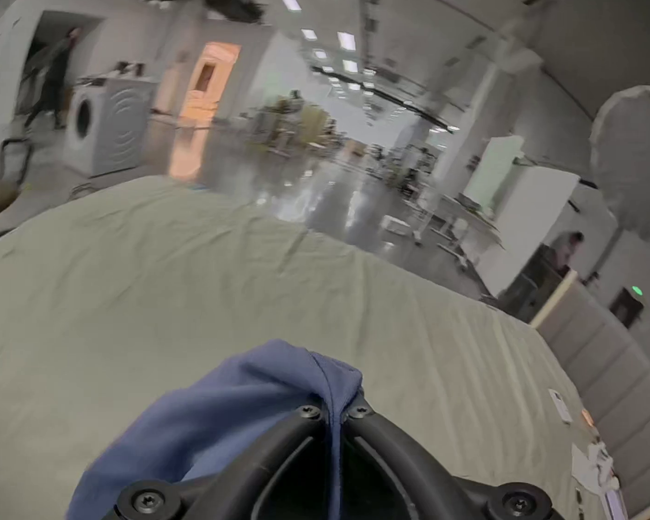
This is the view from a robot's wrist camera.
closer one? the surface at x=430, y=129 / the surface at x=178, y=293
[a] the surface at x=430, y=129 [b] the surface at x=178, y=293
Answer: [b]
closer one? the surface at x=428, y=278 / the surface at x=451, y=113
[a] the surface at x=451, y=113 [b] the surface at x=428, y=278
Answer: [b]
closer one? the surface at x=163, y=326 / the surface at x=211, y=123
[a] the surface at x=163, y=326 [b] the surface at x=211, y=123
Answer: [a]
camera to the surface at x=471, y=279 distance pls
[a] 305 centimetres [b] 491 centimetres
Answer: [a]
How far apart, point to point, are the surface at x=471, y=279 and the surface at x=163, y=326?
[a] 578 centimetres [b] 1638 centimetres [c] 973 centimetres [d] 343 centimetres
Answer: [d]
